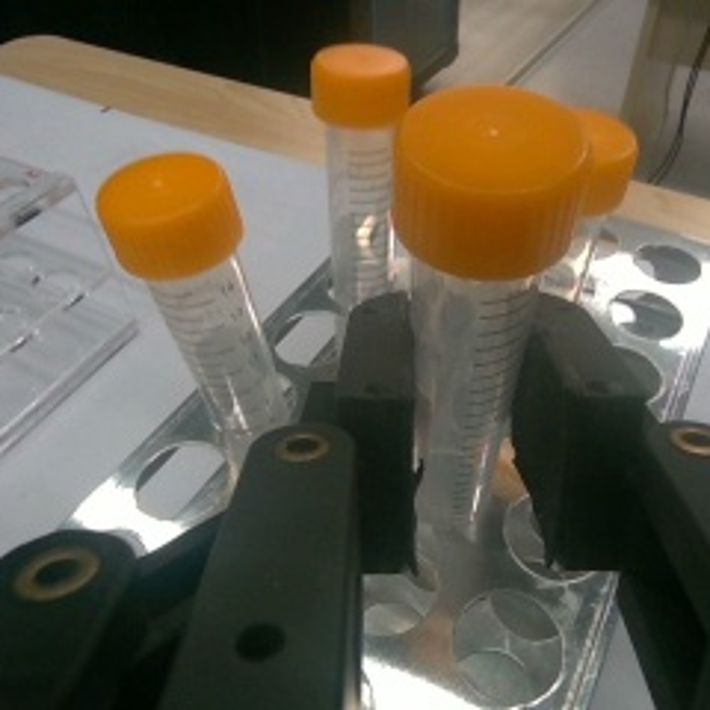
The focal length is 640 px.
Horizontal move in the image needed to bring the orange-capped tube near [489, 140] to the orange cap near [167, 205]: left.
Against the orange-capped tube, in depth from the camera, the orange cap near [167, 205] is farther.
